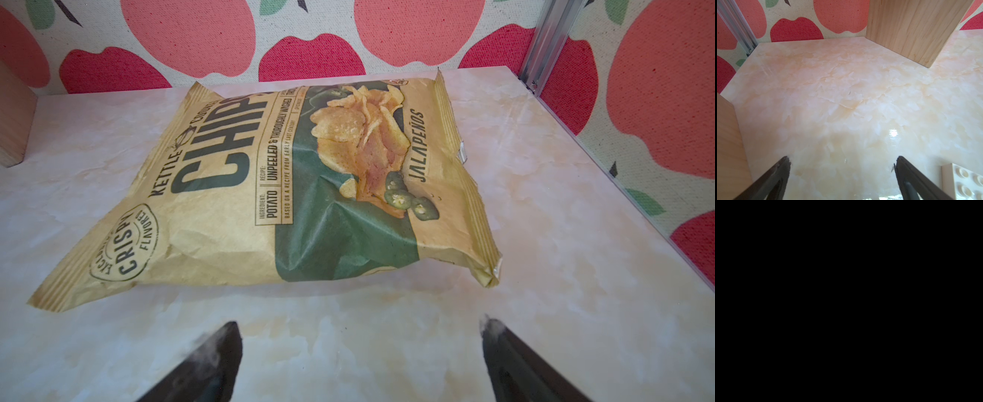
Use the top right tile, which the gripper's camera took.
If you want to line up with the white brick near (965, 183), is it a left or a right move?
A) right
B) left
A) right

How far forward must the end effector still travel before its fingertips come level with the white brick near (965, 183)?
0.2 in.

